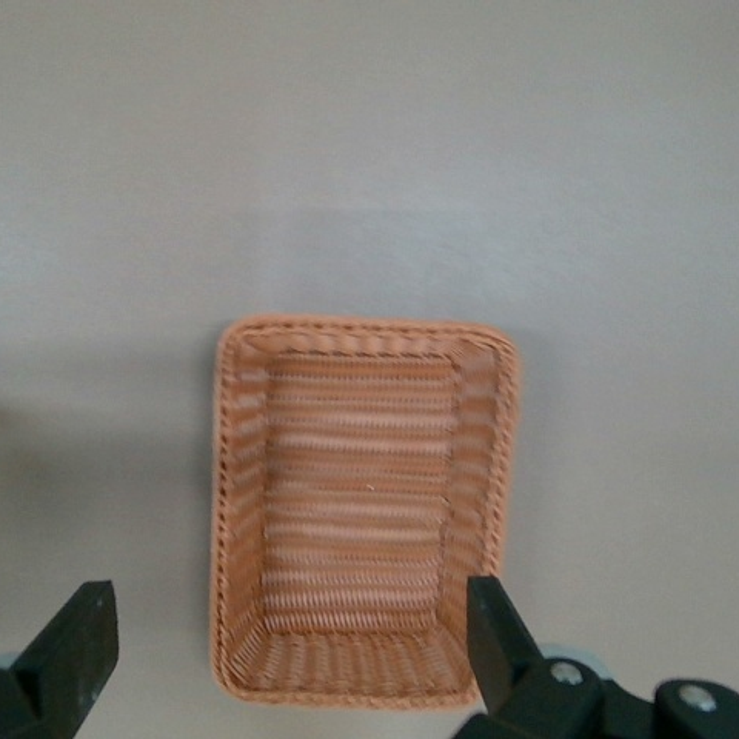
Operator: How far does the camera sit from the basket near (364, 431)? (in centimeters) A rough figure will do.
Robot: Depth: 54 centimeters.
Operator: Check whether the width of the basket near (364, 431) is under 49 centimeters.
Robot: Yes.
